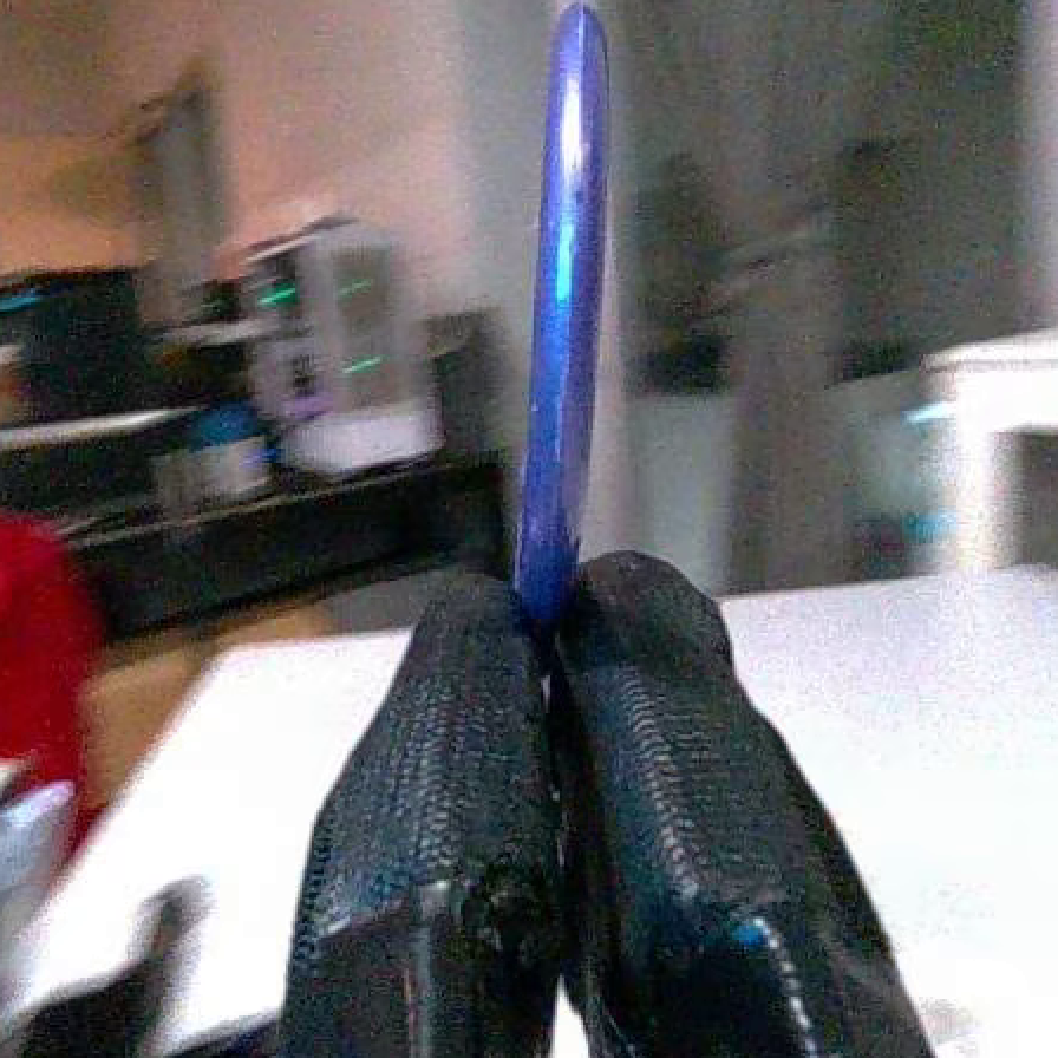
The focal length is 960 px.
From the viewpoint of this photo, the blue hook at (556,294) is 7.8 cm away.
